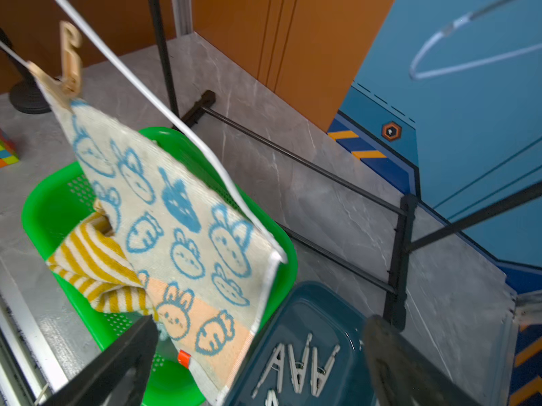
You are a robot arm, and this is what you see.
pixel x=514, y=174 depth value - 0.450 m
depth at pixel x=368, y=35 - 0.466 m
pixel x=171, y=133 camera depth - 0.425 m
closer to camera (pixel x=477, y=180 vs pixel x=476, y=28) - pixel x=476, y=28
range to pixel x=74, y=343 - 0.330 m
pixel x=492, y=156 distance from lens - 0.456 m
